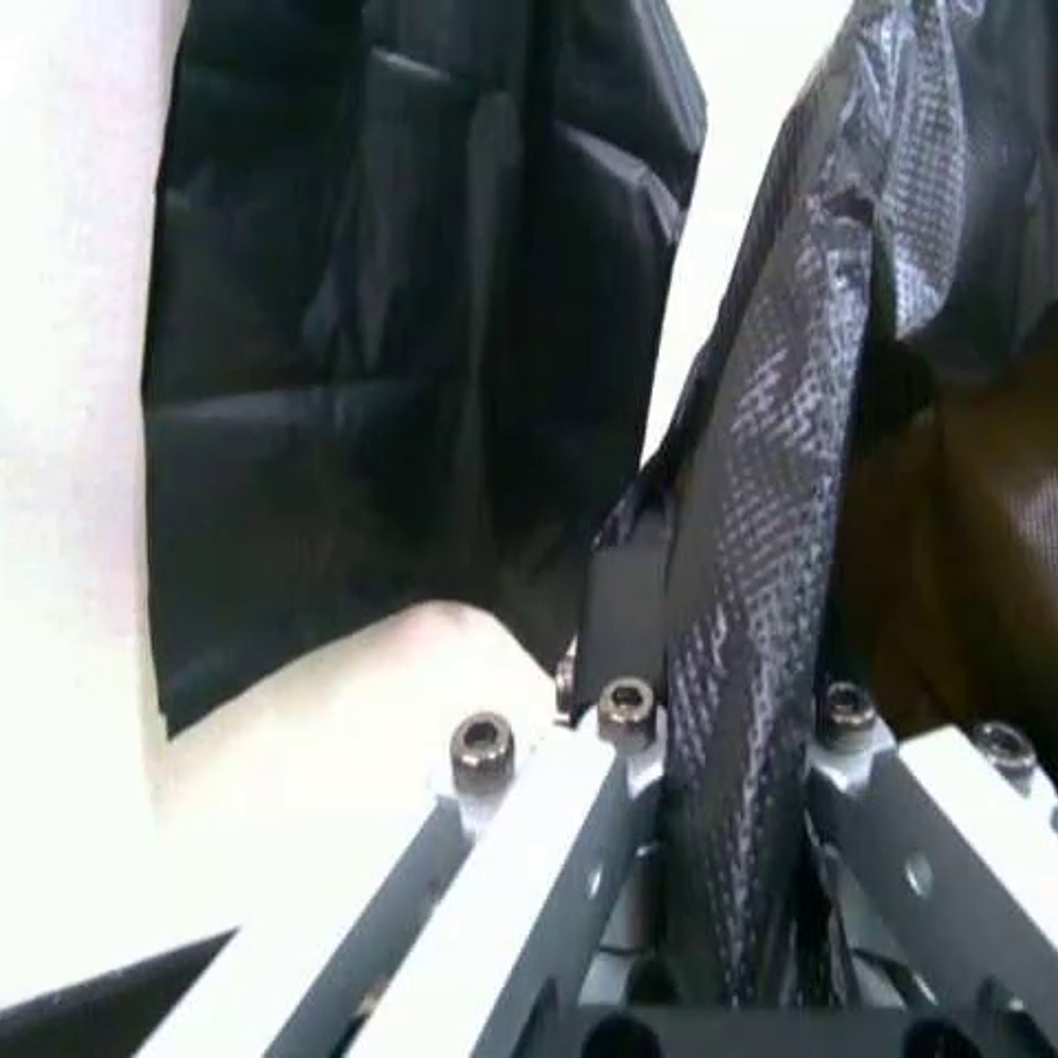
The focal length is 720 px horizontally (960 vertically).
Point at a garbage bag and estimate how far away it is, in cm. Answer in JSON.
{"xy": [426, 199], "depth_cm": 36.7}
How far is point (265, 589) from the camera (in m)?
0.342
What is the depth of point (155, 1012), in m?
0.415
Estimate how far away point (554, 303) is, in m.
0.388
